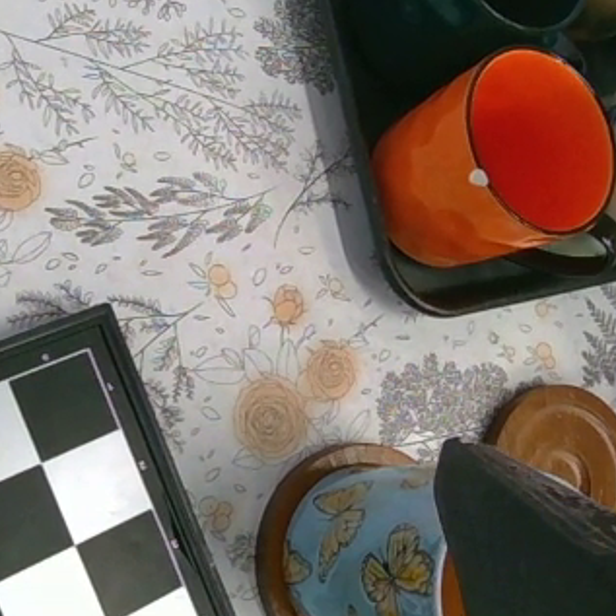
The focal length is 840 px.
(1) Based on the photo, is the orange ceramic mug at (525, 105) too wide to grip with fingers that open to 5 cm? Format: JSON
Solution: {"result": true}
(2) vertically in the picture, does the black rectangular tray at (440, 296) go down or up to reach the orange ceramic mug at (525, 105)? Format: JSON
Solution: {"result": "up"}
